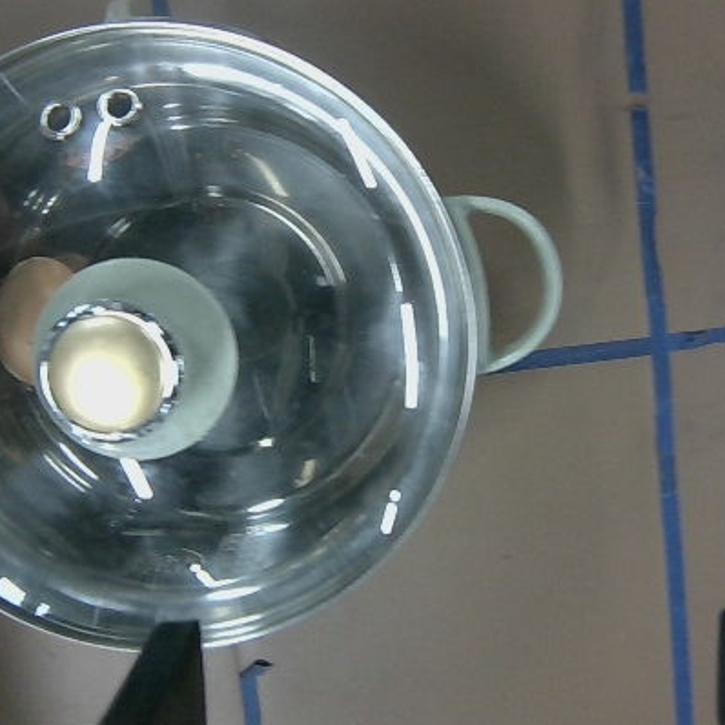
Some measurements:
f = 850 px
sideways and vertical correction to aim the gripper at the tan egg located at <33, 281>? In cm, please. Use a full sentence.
In its own frame, the gripper should go toward the tan egg located at <33, 281> by 17.3 cm to the left and 5.4 cm up.

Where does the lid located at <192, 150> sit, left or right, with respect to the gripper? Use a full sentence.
Horizontally, the lid located at <192, 150> is offset from the gripper to the left.

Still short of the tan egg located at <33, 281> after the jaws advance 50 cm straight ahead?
Nope.

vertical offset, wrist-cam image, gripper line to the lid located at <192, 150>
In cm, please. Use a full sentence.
Looking through the wrist camera, the vertical separation between the gripper's forward line and the lid located at <192, 150> is 11.3 cm up.

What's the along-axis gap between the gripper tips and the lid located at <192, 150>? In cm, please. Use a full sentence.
Counting only the direction the gripper points, the lid located at <192, 150> is ahead of the jaw tips by 24.3 cm.

